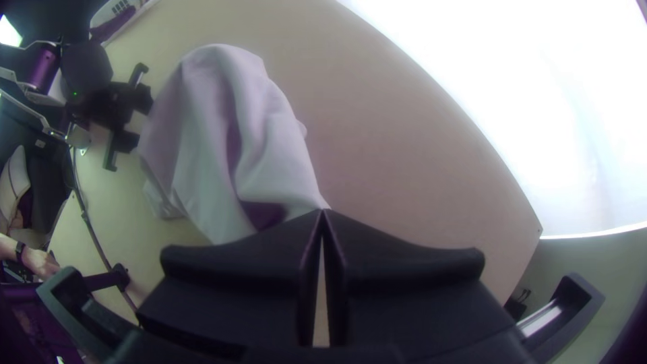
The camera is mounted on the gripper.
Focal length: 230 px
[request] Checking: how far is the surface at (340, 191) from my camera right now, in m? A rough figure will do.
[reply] It's about 0.35 m away.
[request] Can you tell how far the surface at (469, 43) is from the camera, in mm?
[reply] The surface at (469, 43) sits about 456 mm away.
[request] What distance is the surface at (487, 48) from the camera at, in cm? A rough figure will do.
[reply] 43 cm.
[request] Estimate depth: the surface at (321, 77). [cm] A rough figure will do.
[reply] Estimated at 40 cm.
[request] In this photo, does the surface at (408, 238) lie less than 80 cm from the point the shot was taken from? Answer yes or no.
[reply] yes
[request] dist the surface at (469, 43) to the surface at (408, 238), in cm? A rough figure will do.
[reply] It comes to 49 cm.
